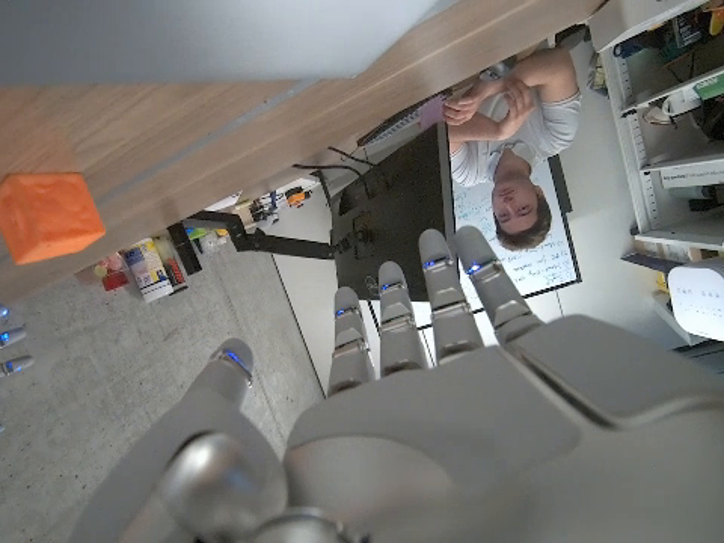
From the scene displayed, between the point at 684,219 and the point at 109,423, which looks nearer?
the point at 109,423

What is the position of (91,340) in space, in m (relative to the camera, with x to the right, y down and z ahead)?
(-0.805, 0.188, 0.895)

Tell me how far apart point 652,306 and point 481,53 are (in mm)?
2737

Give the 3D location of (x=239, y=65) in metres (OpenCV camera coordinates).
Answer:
(-0.075, -0.115, 0.198)

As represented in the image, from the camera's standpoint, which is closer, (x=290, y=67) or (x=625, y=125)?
(x=290, y=67)

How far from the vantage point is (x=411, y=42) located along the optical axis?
330mm

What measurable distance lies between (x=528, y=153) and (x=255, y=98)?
119.3 cm

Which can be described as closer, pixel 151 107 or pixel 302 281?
pixel 151 107

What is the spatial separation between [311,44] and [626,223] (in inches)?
109.02

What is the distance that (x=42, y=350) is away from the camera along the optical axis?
765 millimetres

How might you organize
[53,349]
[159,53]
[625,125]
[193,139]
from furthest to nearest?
1. [625,125]
2. [53,349]
3. [193,139]
4. [159,53]

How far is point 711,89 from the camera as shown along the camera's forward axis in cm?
155.1

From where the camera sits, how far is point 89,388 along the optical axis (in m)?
0.849

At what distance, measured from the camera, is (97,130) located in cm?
22.5

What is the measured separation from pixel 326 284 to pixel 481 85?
1796mm

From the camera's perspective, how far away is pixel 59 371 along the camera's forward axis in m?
0.787

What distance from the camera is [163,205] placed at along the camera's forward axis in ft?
1.531

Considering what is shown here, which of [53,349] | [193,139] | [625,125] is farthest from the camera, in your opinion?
[625,125]

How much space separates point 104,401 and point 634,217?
9.678 feet

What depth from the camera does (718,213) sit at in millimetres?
2150

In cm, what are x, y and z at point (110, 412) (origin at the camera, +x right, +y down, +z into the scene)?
(-73.7, 38.1, 88.6)

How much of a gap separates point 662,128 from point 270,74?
2.663 metres

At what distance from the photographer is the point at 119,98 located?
7.99 inches
